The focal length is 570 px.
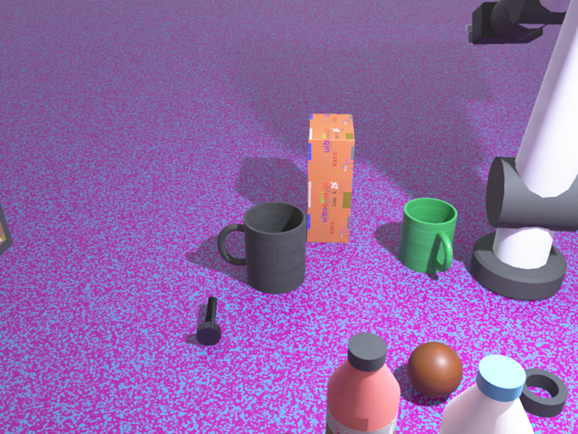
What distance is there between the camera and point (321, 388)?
60.8 centimetres

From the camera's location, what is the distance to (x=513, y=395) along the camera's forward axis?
14.73 inches

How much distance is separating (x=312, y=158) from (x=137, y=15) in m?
1.688

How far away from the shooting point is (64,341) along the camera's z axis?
2.201ft

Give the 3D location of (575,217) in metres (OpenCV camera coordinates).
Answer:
(0.340, 0.000, 0.673)

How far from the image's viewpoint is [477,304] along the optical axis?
0.725 metres

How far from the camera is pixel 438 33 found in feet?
6.294

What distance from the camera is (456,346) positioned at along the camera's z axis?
660 mm

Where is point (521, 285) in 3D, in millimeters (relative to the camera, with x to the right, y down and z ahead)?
(293, 86, 715)

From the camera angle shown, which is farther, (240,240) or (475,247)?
(240,240)

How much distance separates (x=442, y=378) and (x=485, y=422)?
0.181 meters

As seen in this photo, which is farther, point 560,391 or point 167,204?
point 167,204

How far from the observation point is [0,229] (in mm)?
579

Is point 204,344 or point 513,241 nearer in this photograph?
point 204,344

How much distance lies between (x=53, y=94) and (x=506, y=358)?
132.5cm

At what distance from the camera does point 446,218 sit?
2.608 ft

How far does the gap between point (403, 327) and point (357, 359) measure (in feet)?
0.890
